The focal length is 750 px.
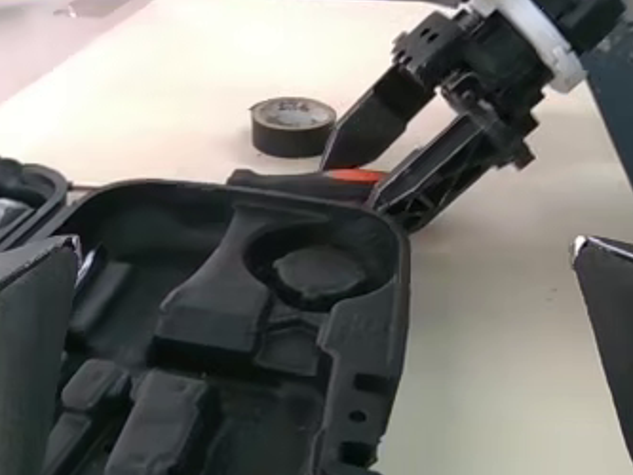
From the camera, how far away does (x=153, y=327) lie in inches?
10.33

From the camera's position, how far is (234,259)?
281mm

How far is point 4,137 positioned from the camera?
0.438 metres

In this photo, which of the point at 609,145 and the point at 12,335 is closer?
the point at 12,335

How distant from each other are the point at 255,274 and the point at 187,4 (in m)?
0.539

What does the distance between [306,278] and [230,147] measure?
17.4 cm

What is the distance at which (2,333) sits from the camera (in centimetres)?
7.5

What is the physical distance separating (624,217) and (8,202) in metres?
0.280

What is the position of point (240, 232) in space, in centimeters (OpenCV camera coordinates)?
(-3.0, -0.2, 29.9)

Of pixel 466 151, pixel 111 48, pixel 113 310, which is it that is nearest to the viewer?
pixel 113 310

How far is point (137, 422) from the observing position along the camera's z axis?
0.666 ft

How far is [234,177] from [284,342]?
4.92 inches

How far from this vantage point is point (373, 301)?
25.7 centimetres

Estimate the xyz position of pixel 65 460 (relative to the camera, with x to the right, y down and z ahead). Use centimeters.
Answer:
(-6.8, 6.1, 19.9)

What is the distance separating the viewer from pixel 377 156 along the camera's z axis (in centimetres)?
38.5

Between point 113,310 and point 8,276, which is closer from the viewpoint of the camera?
point 8,276

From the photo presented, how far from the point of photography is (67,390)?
21.5cm

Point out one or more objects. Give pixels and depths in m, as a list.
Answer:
- desk (497,394): 0.252 m
- open case (232,339): 0.244 m
- screwdriver (346,177): 0.352 m
